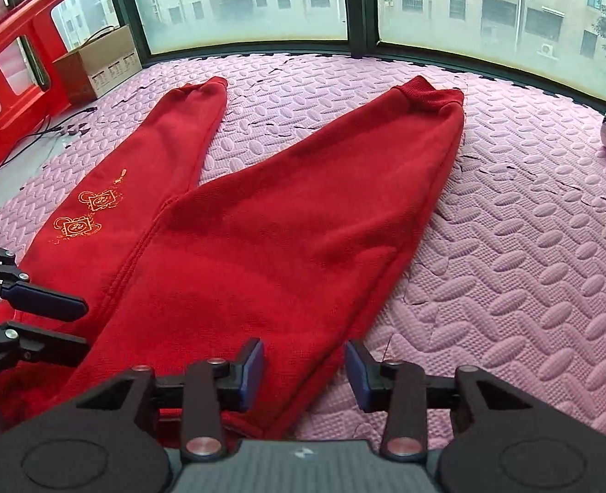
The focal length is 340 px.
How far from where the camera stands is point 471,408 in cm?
6.3

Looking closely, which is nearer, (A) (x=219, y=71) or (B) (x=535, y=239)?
(B) (x=535, y=239)

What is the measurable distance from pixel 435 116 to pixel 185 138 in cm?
27.1

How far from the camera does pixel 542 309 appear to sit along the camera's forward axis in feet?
0.593

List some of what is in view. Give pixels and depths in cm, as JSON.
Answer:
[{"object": "pink foam mat", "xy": [533, 267], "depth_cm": 20.4}, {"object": "cardboard box", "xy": [97, 65], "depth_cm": 62.1}]

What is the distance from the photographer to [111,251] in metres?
0.240

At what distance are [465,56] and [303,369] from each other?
1.934ft

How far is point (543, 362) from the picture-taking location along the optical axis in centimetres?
15.7

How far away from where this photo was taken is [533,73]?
44.2cm

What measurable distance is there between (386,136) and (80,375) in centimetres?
30.9

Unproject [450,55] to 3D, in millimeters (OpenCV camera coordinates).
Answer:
(258, -339, 496)

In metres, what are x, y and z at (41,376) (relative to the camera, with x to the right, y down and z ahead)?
(-0.175, 0.084, 0.166)

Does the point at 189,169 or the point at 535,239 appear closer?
the point at 535,239

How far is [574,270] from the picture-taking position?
195mm

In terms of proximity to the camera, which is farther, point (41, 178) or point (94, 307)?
point (41, 178)

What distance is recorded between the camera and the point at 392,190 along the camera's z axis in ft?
0.812

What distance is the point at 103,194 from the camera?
1.018 ft

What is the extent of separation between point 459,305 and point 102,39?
2.907 feet
